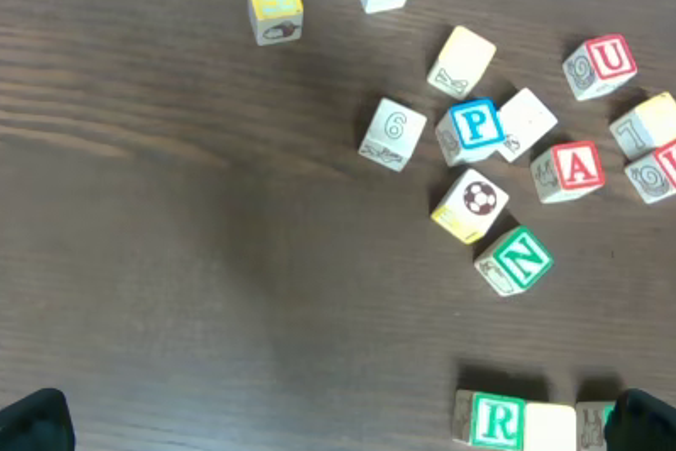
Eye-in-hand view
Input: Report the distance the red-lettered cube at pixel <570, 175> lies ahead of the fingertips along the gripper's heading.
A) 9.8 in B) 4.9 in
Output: A
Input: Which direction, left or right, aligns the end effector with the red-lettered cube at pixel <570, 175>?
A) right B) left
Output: A
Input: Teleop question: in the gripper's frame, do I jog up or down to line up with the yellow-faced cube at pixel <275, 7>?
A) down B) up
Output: B
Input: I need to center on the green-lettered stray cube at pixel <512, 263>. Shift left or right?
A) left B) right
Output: B
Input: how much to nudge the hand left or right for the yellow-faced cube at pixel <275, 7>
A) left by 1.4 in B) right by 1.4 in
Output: A
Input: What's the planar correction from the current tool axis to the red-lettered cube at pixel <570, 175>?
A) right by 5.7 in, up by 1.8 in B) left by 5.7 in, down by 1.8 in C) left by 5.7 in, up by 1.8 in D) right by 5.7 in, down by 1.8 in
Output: D
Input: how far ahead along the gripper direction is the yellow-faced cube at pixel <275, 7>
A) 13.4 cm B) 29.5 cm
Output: B
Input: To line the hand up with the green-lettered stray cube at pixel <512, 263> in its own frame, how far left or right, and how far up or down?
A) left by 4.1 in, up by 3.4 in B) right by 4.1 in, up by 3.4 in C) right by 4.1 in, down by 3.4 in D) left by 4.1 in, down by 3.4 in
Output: C
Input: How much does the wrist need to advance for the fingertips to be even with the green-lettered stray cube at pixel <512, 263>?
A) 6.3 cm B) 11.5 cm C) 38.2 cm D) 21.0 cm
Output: D
